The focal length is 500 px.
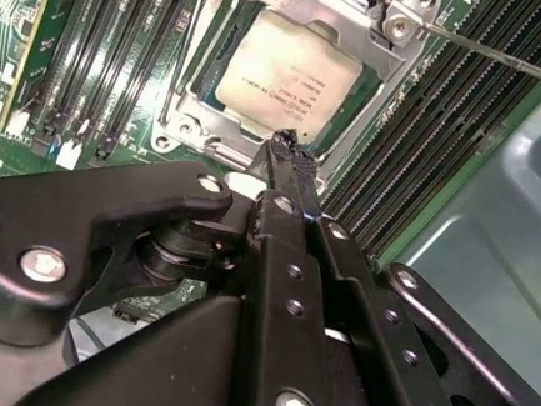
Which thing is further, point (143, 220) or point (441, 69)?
point (441, 69)

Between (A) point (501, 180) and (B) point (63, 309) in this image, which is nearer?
(B) point (63, 309)

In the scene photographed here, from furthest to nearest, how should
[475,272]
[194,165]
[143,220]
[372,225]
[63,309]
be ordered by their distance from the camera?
[372,225] → [475,272] → [194,165] → [143,220] → [63,309]

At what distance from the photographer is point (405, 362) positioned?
0.276ft

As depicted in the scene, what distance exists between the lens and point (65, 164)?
0.18m

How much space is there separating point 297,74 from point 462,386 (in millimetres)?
114

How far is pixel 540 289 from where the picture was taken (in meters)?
0.16

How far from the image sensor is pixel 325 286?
11.1 centimetres

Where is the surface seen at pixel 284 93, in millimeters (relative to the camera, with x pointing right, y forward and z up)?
(5, 179, 40)

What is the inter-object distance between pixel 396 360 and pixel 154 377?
4.1 cm

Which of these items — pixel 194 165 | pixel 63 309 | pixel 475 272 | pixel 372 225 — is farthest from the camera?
pixel 372 225

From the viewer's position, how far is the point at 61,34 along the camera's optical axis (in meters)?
0.17

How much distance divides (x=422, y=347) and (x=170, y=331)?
0.155 feet

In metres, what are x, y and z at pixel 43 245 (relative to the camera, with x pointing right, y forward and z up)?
(-0.034, 0.071, -0.006)

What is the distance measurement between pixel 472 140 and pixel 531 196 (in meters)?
0.03

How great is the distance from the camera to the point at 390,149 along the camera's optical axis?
201mm

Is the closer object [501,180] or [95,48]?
[95,48]

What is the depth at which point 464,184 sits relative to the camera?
213 millimetres

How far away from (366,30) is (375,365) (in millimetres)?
119

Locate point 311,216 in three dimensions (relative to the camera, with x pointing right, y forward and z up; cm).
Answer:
(1.1, 13.4, -0.4)

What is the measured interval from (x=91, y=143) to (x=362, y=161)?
10.7 cm

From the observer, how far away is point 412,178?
208 mm

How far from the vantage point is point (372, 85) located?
18.6 cm
